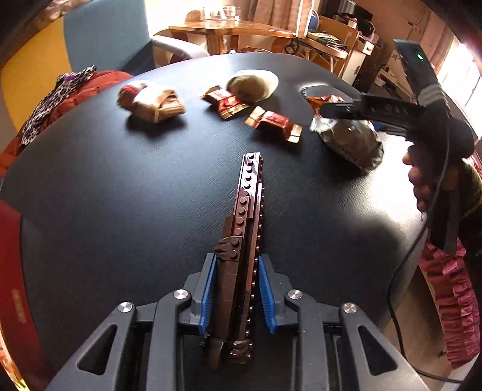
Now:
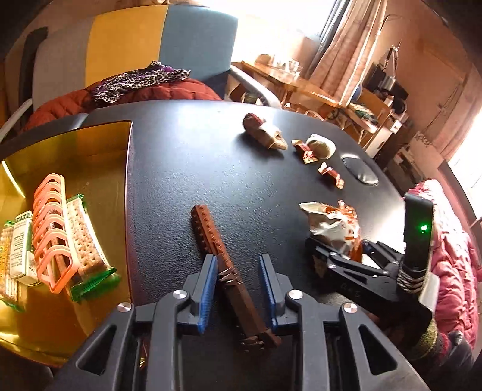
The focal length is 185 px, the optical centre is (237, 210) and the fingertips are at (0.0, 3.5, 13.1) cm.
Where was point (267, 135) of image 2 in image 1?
[142, 105]
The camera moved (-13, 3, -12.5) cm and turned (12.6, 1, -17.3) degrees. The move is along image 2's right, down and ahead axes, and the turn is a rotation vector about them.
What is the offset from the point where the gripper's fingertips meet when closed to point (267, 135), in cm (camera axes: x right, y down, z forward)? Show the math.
Same point in image 1: (142, 105)
Lens distortion: too large to triangulate
Depth by eye ≈ 31.6 cm
Right of the camera ≈ 5.5 cm
Down from the camera ≈ -13.7 cm
Offset = (right, down, depth) - fingertips = (5.5, -13.7, 31.6) - (0.0, 3.5, 13.1) = (5.5, -17.2, 18.5) cm
Is that point where the fingertips would close? no
